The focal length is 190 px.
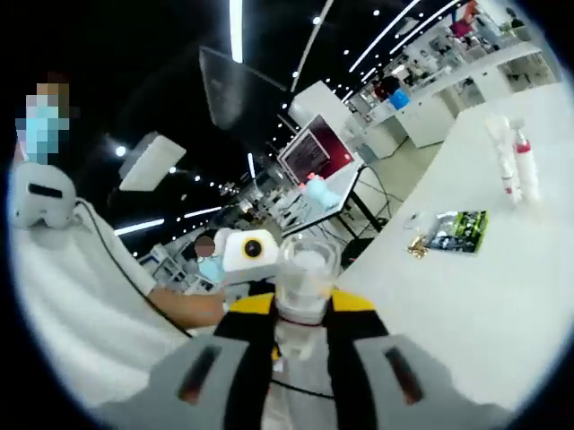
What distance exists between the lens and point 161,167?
223.2 cm

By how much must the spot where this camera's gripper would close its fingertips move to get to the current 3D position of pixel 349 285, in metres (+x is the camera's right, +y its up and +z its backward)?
(0.126, -0.151, -0.346)

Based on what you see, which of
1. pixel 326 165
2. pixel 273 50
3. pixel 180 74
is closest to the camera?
pixel 326 165

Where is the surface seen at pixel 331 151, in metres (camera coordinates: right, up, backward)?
(0.121, 0.220, -0.681)

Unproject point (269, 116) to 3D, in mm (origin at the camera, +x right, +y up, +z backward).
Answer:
(-106, 333, -609)

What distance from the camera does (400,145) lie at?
343.1cm

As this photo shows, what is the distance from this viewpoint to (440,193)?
44.6cm

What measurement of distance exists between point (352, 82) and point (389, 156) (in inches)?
121.19

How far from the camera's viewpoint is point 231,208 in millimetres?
5336

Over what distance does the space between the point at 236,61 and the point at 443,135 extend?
9.439ft

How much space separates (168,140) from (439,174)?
2715mm

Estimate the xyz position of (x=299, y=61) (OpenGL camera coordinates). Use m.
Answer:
(-0.004, 3.104, -3.019)

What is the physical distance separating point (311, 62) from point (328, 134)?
13.554 feet

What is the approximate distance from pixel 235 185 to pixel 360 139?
362.3 cm

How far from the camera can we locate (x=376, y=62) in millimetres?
4258

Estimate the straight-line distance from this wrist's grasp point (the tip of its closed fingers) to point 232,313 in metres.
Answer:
0.07

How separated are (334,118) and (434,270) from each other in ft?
15.39

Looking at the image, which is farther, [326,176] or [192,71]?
[192,71]

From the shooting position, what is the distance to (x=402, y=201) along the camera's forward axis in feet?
6.54

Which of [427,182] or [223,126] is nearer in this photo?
[427,182]

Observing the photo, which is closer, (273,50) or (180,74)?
(180,74)

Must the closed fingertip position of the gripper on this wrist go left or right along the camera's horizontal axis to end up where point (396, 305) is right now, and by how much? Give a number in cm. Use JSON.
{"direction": "right", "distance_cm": 18.5}

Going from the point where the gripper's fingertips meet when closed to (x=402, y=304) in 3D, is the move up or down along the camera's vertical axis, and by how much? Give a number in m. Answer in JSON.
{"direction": "down", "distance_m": 0.132}

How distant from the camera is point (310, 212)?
65.5cm

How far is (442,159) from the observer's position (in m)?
0.55

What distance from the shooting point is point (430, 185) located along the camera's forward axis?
0.52m

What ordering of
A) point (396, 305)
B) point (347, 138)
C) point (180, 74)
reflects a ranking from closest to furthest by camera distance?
point (396, 305) < point (180, 74) < point (347, 138)
